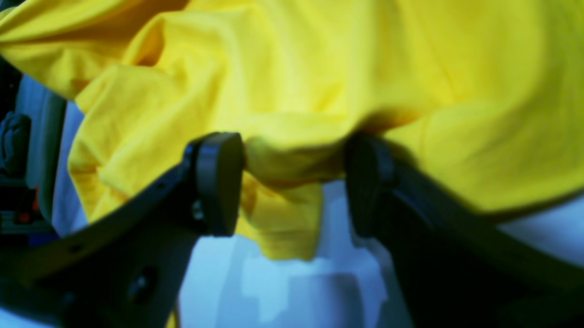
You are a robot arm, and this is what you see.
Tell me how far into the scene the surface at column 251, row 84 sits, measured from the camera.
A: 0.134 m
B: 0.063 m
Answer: A: 0.134 m
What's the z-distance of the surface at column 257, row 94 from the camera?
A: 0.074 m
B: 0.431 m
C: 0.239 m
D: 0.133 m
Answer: D: 0.133 m
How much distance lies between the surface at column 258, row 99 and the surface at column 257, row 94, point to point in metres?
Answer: 0.003 m
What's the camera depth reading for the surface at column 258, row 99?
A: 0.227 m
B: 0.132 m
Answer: B: 0.132 m
